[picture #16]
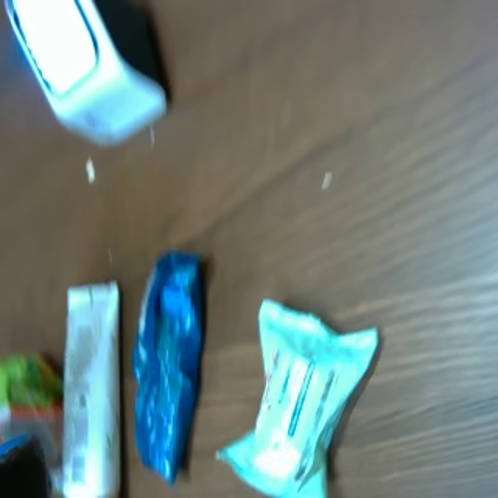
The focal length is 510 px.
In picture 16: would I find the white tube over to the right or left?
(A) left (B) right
(A)

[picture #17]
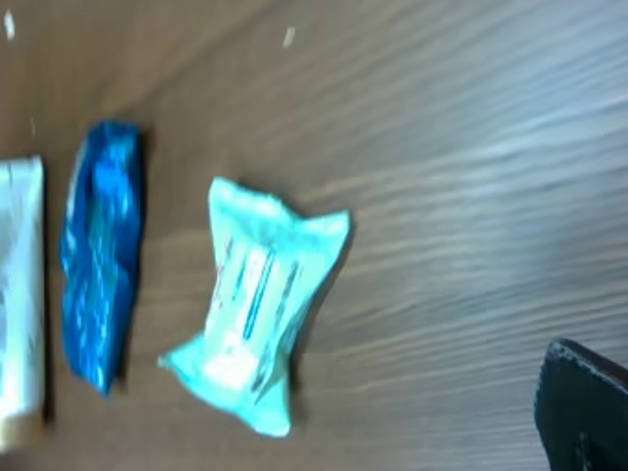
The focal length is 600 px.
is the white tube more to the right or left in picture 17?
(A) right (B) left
(B)

